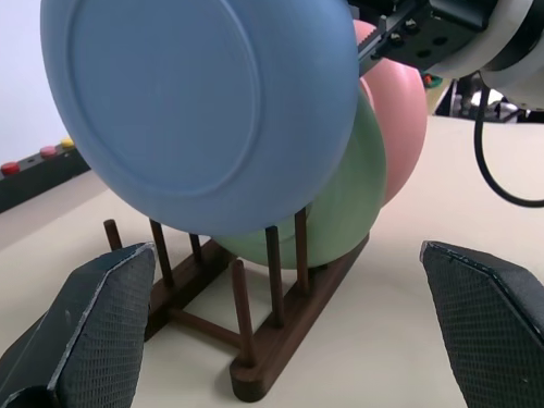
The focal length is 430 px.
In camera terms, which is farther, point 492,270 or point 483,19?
point 483,19

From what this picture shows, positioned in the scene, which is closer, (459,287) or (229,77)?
(459,287)

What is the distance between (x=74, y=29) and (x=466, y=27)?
0.171 metres

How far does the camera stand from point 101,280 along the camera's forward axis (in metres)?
0.073

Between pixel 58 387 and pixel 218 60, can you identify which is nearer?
pixel 58 387

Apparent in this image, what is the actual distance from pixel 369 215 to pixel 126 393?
0.695 ft

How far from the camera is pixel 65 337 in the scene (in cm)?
6.1

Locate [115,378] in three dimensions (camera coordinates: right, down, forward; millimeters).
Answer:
(-27, 31, 73)

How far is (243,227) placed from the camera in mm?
217

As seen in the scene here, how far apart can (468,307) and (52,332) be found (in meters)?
0.074

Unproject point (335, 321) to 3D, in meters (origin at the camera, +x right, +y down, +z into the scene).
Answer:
(0.047, 0.088, 0.322)

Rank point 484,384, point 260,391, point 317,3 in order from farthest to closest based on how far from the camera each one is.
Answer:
1. point 260,391
2. point 317,3
3. point 484,384

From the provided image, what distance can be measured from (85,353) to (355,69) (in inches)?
6.10

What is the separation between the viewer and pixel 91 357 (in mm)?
64

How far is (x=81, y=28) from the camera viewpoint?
180 mm

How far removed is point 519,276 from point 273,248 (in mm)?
181

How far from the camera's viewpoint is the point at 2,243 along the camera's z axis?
1.480 feet

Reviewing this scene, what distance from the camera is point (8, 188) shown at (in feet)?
1.714

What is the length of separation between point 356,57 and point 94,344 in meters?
0.156

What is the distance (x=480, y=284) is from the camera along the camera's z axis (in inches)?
3.14

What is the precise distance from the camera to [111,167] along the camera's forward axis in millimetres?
215

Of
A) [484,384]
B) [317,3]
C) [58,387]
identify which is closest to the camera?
[58,387]

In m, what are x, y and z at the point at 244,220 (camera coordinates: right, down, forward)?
(-0.014, 0.008, 0.209)
